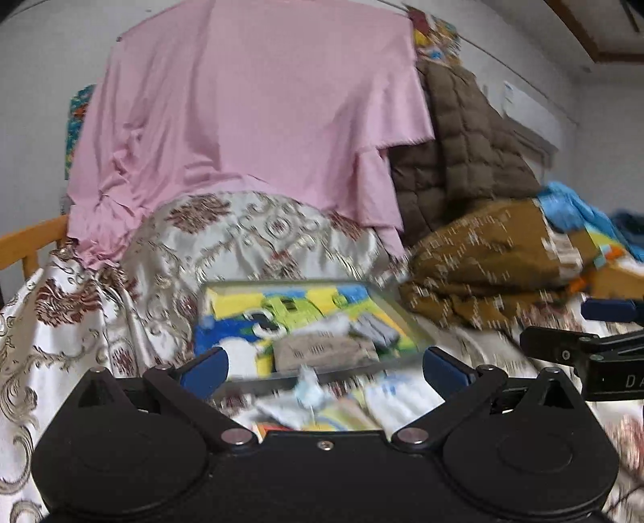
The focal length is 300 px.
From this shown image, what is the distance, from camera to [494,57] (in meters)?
1.298

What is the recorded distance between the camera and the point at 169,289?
1.589ft

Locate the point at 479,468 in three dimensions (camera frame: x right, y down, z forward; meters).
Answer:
(0.029, 0.036, 0.043)

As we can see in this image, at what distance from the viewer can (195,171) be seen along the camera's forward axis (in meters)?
0.888

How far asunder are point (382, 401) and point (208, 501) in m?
0.246

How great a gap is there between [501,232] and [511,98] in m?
1.342

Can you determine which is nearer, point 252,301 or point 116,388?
point 116,388

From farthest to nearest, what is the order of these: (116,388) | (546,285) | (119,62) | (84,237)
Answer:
(119,62)
(84,237)
(546,285)
(116,388)

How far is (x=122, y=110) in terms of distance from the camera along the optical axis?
29.24 inches

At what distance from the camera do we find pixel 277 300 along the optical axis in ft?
1.825

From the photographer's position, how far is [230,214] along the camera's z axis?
0.658m

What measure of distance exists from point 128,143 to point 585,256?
130.2cm

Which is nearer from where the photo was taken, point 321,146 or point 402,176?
point 402,176

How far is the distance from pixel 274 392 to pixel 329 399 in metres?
0.073

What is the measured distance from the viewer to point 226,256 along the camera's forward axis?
1.881 ft

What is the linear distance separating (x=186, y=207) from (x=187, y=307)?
1.046 feet

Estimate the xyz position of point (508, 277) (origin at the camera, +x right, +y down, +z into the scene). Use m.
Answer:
(0.337, -0.002, 0.487)

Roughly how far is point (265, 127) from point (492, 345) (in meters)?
0.947

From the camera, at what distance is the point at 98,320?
30.1 cm

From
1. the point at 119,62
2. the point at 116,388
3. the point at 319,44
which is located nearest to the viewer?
the point at 116,388

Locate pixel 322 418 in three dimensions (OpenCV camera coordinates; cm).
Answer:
(-0.4, 13.8, 27.5)

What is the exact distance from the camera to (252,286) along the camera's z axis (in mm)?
553

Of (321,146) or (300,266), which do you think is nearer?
(300,266)
